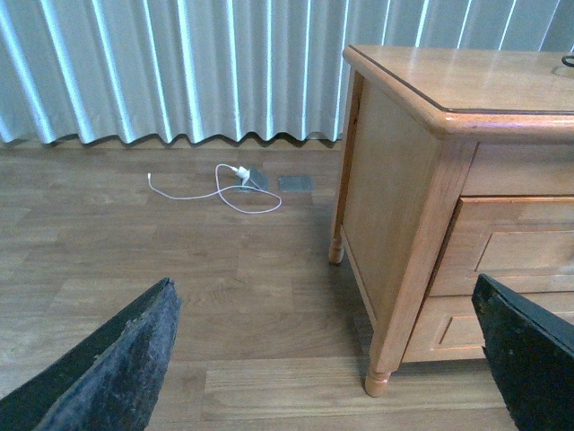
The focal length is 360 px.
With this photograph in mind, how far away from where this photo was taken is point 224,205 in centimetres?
115.5

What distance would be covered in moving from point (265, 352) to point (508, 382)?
2.192 feet

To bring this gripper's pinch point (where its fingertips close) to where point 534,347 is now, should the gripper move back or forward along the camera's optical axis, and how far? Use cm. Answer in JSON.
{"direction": "back", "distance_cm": 2.5}

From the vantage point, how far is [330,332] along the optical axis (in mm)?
752

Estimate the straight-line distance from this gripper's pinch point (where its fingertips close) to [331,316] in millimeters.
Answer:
720

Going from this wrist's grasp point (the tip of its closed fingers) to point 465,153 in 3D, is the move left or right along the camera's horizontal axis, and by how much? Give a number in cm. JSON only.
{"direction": "right", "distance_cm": 16.5}

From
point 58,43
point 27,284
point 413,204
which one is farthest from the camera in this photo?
point 58,43

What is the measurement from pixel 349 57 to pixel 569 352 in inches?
25.43

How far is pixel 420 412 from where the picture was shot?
611 millimetres

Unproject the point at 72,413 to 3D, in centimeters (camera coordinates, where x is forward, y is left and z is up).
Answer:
(6.2, 3.8, -3.4)

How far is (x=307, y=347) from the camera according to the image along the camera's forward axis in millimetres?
720

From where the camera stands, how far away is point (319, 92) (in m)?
1.481

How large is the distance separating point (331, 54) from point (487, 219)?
1.173 meters

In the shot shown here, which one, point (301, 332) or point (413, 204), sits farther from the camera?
point (301, 332)

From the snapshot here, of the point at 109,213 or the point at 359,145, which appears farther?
the point at 109,213

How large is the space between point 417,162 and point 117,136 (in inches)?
58.94

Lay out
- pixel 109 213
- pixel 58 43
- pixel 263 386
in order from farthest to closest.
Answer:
pixel 58 43
pixel 109 213
pixel 263 386

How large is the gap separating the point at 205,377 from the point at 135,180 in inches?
33.59

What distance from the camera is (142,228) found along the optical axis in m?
1.039

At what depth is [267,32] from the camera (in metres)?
1.307

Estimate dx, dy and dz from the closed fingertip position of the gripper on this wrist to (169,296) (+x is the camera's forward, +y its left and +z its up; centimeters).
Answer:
(-0.7, 4.1, -0.2)

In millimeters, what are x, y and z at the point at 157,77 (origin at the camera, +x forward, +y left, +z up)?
(1362, 495, 547)

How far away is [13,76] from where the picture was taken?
135.3 centimetres

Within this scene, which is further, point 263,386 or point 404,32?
point 404,32

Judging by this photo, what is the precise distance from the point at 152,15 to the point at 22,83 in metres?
0.573

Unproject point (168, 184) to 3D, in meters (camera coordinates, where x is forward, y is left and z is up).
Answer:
(1.262, 0.418, 0.128)

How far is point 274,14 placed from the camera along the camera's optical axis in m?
1.297
